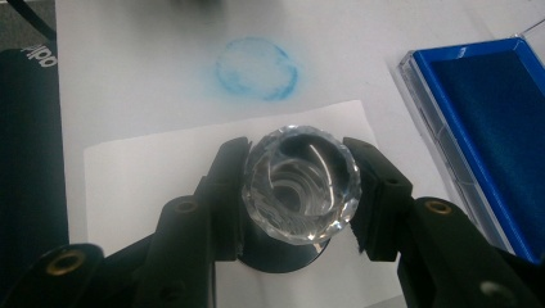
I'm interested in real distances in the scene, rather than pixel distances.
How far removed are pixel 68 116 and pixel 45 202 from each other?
0.143 ft

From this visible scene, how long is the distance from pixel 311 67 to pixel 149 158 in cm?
10.8

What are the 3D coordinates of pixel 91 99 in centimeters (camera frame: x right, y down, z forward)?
(-9.5, -2.9, 14.6)

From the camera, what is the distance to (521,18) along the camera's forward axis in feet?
0.715

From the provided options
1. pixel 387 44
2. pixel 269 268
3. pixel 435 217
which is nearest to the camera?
pixel 435 217

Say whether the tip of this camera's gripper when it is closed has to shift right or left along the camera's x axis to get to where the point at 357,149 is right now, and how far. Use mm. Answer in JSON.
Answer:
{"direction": "right", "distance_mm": 20}

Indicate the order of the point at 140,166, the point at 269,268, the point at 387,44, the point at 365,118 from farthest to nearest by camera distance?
the point at 387,44, the point at 365,118, the point at 140,166, the point at 269,268

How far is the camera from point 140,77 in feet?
0.507

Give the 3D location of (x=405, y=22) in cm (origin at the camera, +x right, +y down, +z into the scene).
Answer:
(9.6, -9.4, 19.9)

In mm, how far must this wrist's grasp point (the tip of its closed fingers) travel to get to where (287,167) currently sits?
24

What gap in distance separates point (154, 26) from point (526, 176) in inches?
8.92

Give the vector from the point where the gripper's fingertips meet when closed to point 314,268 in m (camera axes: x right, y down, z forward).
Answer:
(0.011, 0.047, 0.018)

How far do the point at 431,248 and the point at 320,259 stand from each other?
8.1cm

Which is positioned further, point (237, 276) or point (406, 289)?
point (237, 276)

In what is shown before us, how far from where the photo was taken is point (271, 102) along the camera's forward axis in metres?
0.160

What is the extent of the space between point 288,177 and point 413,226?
0.038 m

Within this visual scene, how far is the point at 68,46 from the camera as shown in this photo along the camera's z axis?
15.6 centimetres

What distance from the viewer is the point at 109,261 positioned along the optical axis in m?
0.063

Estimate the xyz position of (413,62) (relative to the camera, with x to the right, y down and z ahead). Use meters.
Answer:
(0.086, -0.056, 0.169)

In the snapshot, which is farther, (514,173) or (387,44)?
(387,44)

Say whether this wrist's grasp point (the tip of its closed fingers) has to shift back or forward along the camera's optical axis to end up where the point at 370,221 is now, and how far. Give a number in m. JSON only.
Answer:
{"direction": "back", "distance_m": 0.032}

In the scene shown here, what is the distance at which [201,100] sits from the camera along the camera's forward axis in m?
0.155

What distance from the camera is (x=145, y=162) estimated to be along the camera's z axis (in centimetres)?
13.8

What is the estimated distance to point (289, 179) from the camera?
89 millimetres

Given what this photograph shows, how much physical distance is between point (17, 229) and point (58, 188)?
0.88 inches

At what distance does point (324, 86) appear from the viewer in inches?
6.65
